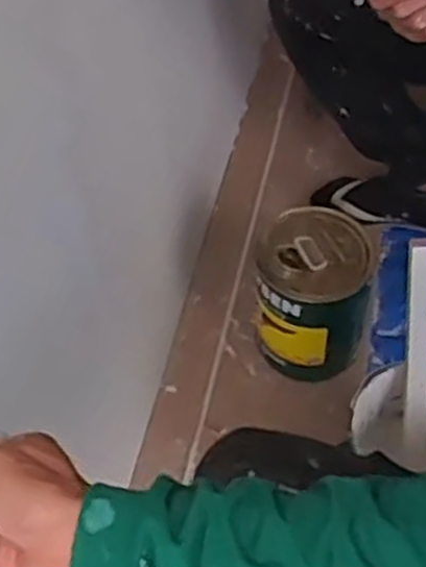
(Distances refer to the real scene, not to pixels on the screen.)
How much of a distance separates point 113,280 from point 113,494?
1.670ft

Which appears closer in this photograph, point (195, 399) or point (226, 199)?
point (195, 399)

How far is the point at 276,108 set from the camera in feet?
5.127

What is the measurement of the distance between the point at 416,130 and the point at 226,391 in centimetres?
52.6

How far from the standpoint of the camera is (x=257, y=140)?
152.9cm

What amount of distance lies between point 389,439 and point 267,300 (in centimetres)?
24.0

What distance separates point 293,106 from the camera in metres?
1.541

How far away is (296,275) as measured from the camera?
3.634ft

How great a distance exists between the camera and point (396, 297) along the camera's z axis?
136.1 cm

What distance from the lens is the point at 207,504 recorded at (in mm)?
455

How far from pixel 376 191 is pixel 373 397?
17.38 inches

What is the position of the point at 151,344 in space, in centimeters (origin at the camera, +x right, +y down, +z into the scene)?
(-7.5, 7.3, 106.1)

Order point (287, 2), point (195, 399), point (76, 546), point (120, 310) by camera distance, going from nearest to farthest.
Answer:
point (76, 546) < point (120, 310) < point (287, 2) < point (195, 399)

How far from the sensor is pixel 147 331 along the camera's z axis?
1.053m

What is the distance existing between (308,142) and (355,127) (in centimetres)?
26.4

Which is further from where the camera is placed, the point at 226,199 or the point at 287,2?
the point at 226,199

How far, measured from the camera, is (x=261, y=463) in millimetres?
692

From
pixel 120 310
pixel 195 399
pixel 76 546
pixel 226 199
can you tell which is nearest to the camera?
pixel 76 546

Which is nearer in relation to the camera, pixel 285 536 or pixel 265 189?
pixel 285 536

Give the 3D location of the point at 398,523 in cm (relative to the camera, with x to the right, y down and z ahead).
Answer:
(9.3, 11.8, 42.3)

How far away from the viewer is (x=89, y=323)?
952 mm

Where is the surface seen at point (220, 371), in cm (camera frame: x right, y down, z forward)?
(1.4, 12.9, 127.0)

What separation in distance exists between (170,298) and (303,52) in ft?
1.380
